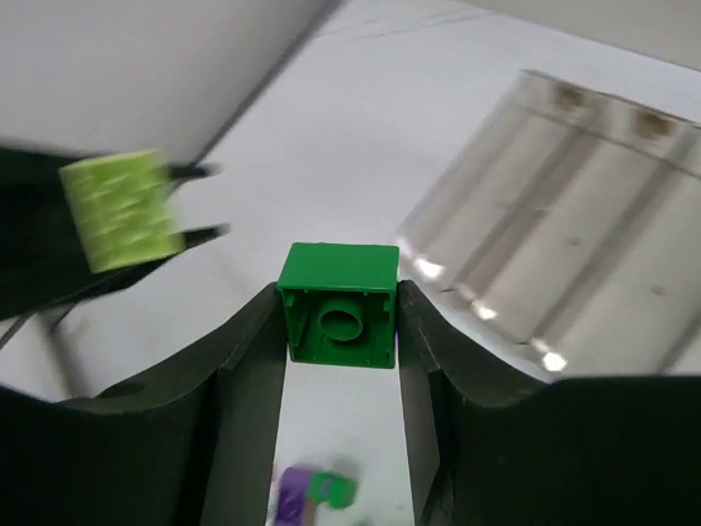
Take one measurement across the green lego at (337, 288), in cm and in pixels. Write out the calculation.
Real size ~ 3.3 cm
Endpoints: (335, 364), (339, 245)
Size in the image = sqrt((339 - 335)**2 + (364 - 245)**2) = 119 px
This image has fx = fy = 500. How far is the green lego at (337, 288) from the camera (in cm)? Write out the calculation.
Depth = focal length * real size / size in the image = 500 * 3.3 / 119 = 13.9 cm
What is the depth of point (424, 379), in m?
0.082
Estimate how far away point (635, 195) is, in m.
0.450
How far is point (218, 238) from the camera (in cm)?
65.8
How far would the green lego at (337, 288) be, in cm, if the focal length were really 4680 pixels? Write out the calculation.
Depth = focal length * real size / size in the image = 4680 * 3.3 / 119 = 129.8 cm
